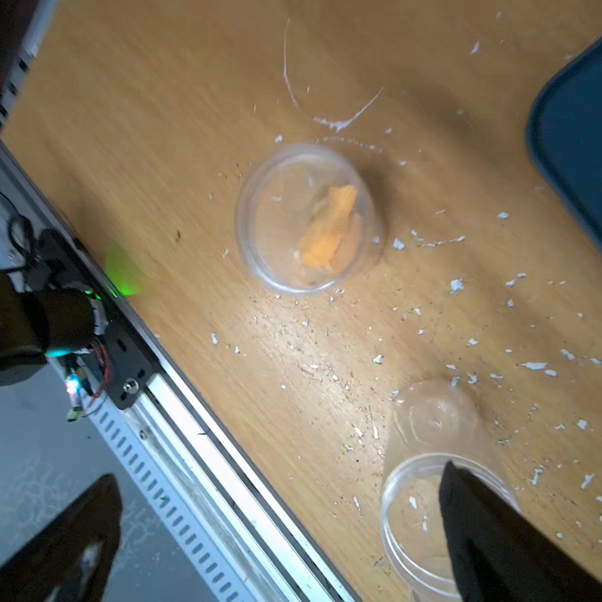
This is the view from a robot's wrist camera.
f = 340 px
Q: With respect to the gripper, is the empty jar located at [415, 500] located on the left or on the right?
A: right
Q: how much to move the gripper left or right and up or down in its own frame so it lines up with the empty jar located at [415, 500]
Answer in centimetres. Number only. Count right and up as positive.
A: (6.4, -6.4)
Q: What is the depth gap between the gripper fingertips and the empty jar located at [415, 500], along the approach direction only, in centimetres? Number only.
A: 4.1
